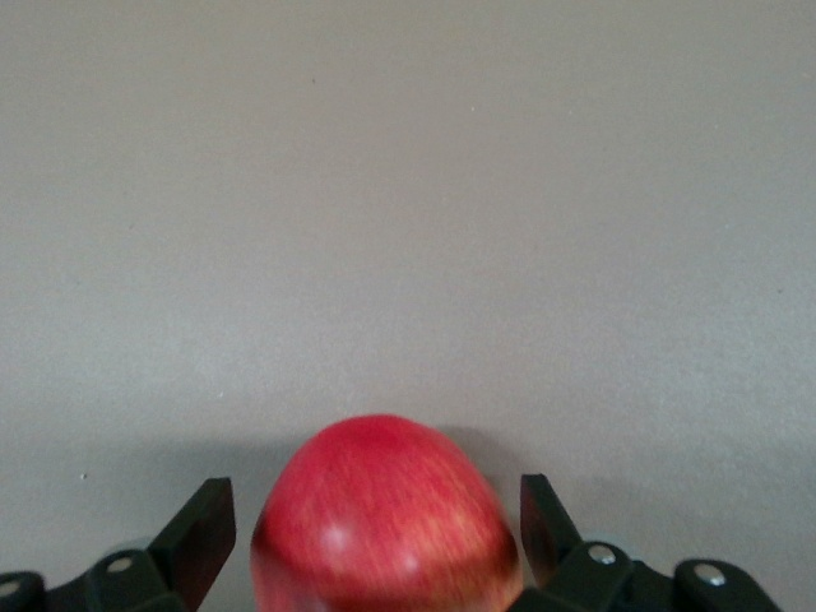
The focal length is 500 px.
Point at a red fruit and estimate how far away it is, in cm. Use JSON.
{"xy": [380, 519], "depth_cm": 11.9}
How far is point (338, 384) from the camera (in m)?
0.202
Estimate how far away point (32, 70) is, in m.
0.288
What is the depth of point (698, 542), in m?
0.162
